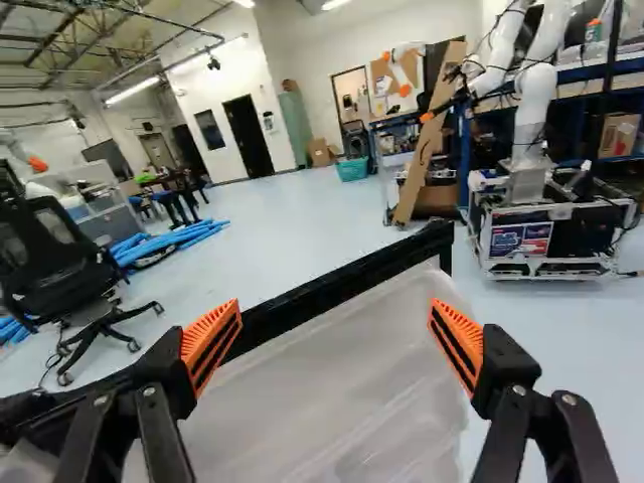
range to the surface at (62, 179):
2.4 m
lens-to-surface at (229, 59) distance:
5.4 m
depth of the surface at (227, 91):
5.8 m
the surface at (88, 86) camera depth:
5.6 m
